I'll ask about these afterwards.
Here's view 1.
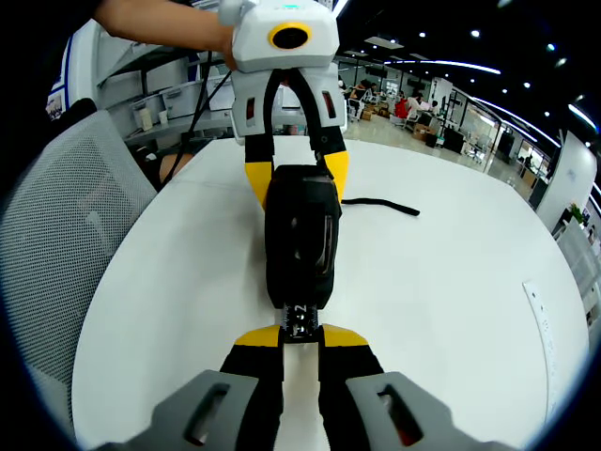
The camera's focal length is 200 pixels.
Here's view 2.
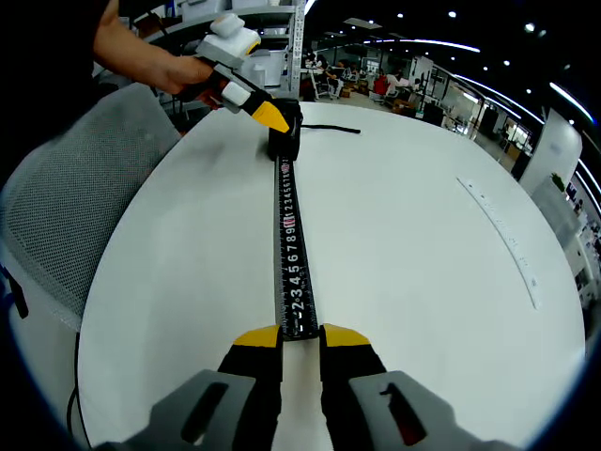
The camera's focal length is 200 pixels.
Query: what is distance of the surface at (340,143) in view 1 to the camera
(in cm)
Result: The camera is 14.5 centimeters from the surface at (340,143) in view 1.
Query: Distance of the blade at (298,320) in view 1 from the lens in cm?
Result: Around 11.7 centimeters.
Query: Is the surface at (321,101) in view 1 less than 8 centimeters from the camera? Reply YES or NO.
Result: NO.
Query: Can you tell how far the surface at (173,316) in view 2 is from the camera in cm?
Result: That's 12.2 centimeters.
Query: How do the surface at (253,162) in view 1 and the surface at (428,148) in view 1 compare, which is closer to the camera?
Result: It's the surface at (253,162) in view 1.
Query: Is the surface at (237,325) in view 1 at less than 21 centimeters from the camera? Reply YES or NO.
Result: YES.
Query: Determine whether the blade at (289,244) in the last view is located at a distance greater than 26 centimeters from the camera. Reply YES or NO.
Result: NO.
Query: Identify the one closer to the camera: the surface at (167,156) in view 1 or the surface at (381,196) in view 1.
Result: The surface at (381,196) in view 1 is in front.
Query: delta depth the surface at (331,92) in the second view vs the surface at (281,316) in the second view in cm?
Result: 332.8 centimeters, approximately.
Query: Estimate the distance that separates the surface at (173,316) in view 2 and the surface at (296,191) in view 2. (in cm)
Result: That's roughly 17.2 centimeters.
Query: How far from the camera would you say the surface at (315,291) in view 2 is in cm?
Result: 14.9 centimeters, roughly.
